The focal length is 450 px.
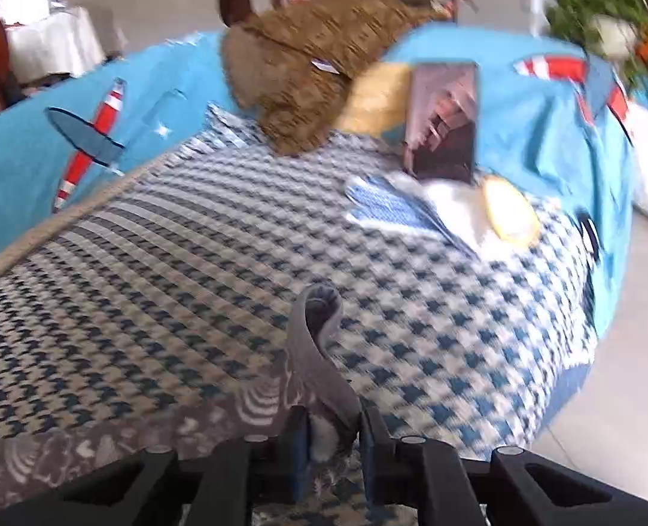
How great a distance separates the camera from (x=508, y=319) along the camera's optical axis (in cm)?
31.4

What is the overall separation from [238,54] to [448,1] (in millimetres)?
1494

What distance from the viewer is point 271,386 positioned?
0.907 feet

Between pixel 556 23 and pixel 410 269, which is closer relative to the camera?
pixel 410 269

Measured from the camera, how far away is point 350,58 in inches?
19.28

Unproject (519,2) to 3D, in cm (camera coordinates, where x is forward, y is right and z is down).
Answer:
(128.8, 68.1, -96.0)

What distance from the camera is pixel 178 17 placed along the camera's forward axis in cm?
302.0

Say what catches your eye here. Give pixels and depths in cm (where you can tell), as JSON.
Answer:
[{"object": "sleeve cuff", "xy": [317, 354]}, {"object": "houndstooth sofa seat", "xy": [188, 282], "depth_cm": 37.4}]

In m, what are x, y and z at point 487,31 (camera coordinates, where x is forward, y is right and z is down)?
(0.449, 0.187, -0.278)

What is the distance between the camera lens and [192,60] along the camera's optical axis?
634 millimetres

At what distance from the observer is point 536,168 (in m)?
0.452

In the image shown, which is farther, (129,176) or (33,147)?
(129,176)

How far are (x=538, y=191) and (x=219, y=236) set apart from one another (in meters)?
0.342

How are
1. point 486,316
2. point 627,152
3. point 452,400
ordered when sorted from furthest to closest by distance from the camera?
point 627,152 > point 486,316 > point 452,400

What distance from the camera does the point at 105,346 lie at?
323 millimetres

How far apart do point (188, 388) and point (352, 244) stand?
0.188m

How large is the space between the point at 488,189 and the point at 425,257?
0.080 meters

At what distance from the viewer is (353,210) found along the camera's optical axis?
16.80 inches
